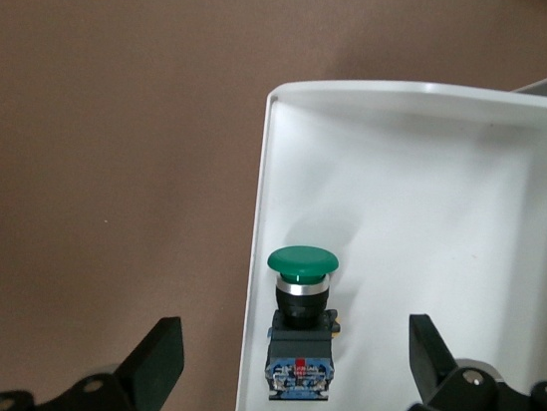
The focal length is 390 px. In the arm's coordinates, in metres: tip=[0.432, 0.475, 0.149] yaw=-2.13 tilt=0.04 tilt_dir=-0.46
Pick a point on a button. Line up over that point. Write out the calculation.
Button: pixel (300, 325)
Spot straight below the gripper: (299, 293)
Error right in the picture: about 0.000 m
Error up in the picture: about -0.019 m
Picture right, in the arm's axes = (cos(yaw), sin(yaw)) = (cos(-2.13), sin(-2.13)) = (-0.531, -0.848)
Picture up, in the arm's axes = (-sin(yaw), cos(yaw)) = (0.848, -0.531)
Move = error right * picture right + error up * picture up = 0.000 * (-0.531, -0.848) + (-0.019) * (0.848, -0.531) = (-0.016, 0.010) m
New position = tip + move = (0.432, 0.475) + (-0.016, 0.010) = (0.416, 0.485) m
Length of the move = sqrt((-0.016)^2 + 0.010^2) = 0.019 m
Lined up already (within 0.02 m)? 0.019 < 0.02, so yes
